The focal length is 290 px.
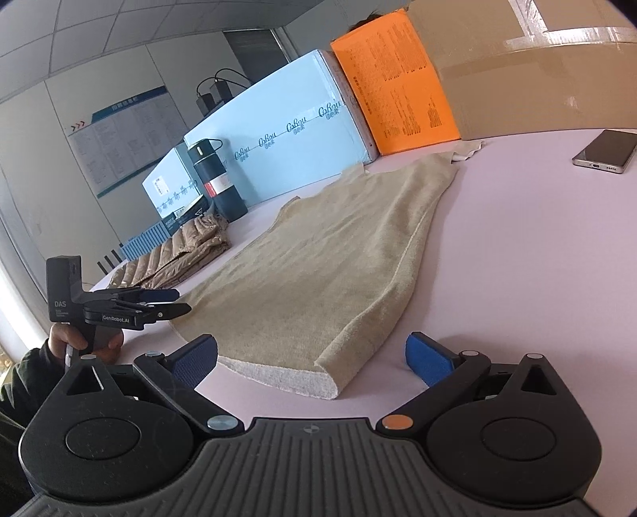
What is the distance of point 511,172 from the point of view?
0.932 ft

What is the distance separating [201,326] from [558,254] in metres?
0.331

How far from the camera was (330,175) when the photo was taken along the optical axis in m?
0.657

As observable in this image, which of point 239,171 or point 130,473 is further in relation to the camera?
point 239,171

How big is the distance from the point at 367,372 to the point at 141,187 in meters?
2.756

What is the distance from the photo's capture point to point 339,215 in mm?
385

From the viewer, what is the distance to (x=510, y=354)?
4.81 inches

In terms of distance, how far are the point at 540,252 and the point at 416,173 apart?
0.232 m

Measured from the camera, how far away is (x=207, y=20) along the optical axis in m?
2.326

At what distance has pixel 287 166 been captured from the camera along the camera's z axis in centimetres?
68.9

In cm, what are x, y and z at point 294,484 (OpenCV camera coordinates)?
(-0.2, 3.7, 4.0)

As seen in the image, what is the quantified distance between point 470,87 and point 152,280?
676mm

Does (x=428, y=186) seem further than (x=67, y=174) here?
No

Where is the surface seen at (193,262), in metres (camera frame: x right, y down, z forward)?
(-0.197, -0.006, 0.482)

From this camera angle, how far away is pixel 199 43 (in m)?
2.584

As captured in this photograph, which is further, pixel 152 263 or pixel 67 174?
pixel 67 174

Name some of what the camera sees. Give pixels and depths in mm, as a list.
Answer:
- garment [327,271]: 277 mm

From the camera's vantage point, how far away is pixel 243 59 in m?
3.047
